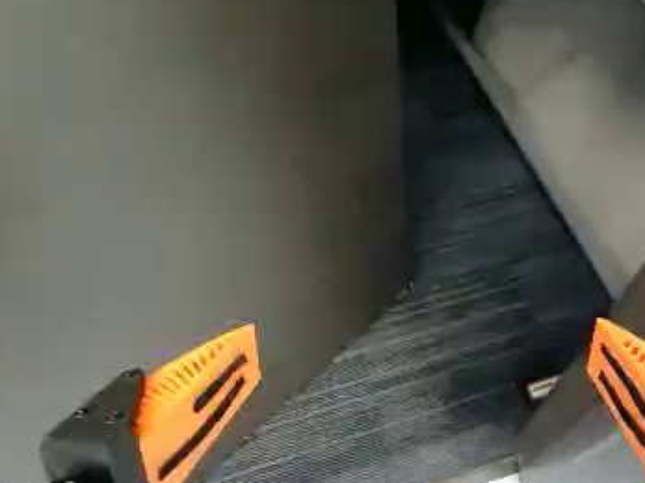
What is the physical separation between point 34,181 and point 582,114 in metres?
1.082

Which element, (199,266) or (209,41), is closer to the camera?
(209,41)

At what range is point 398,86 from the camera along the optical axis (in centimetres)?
62.4

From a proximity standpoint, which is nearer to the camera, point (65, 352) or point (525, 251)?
point (65, 352)

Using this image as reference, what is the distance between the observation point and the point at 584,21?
939mm

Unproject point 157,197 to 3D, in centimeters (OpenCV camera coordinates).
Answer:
(-16.2, -4.5, 49.3)

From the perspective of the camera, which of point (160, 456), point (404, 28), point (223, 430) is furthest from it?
point (404, 28)

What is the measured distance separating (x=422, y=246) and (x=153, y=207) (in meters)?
0.768

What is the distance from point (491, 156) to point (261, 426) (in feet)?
3.067

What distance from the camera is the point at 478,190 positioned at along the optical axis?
1196mm

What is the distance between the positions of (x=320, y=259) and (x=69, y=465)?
63.6 cm

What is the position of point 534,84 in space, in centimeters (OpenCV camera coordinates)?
(61.1, -46.1, 118.8)

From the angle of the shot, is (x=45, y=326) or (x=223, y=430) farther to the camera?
(x=223, y=430)

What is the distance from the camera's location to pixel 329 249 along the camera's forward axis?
0.756 metres

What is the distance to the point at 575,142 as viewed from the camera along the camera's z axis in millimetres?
1034

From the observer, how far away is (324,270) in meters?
0.778

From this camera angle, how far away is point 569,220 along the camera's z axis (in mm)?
996

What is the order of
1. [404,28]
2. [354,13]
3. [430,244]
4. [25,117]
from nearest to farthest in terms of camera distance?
[25,117], [354,13], [430,244], [404,28]

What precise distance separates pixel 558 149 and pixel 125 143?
3.471ft

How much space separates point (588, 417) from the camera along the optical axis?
1.465 ft

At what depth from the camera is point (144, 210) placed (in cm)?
49.3

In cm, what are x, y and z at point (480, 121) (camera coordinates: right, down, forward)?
(50.1, -38.6, 134.2)

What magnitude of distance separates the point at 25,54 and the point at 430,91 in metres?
1.298
